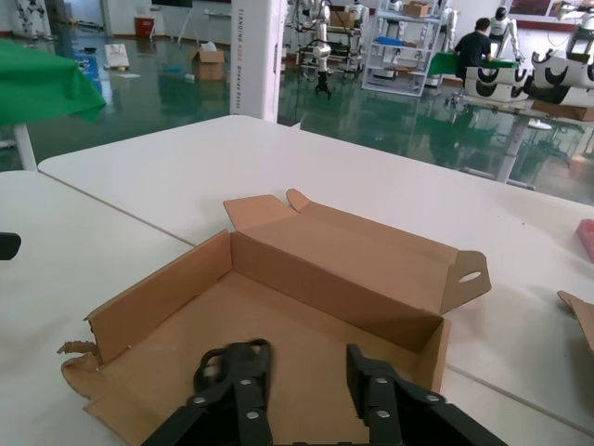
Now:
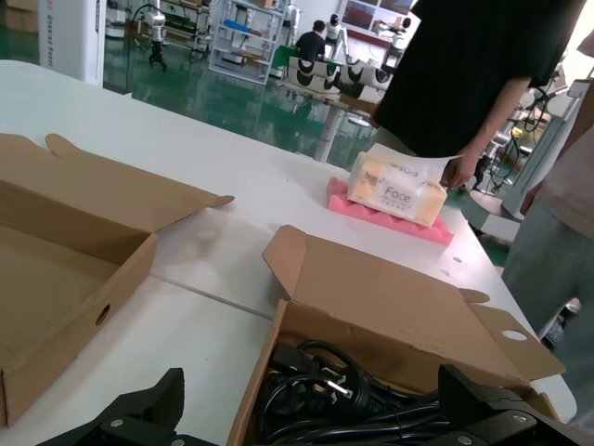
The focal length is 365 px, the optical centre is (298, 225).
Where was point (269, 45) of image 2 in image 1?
[424, 54]
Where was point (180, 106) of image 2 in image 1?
[334, 128]
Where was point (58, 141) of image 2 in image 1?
[296, 195]
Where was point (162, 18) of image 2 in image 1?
[328, 49]
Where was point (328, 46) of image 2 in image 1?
[493, 44]
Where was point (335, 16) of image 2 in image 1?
[502, 9]
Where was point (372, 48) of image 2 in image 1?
[551, 36]
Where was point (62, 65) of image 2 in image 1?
[248, 107]
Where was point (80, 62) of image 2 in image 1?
[261, 102]
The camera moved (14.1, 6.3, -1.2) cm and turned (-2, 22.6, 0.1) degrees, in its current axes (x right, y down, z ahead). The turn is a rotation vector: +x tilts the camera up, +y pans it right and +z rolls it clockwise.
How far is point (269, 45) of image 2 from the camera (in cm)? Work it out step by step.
Match in image 1: (424, 54)
Lens distortion: small
Corrected for the turn = (424, 54) rotated by (2, -22.6, -0.1) degrees = (276, 48)
Parallax in x = 276 - 269 = 7 px, too small to triangulate
Depth by eye ≈ 637.9 cm
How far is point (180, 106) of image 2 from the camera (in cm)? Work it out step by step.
Match in image 1: (334, 128)
Lens distortion: small
Corrected for the turn = (334, 128) rotated by (2, -22.6, -0.1) degrees = (186, 110)
Parallax in x = 186 - 180 = 6 px, too small to triangulate
Depth by eye ≈ 412.6 cm
